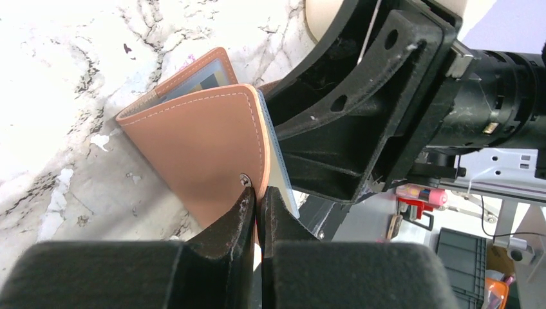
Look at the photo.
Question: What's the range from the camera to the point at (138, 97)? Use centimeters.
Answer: approximately 14.3 cm

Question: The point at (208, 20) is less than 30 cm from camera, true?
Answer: yes

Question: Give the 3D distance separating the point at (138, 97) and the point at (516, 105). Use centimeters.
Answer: approximately 19.4 cm

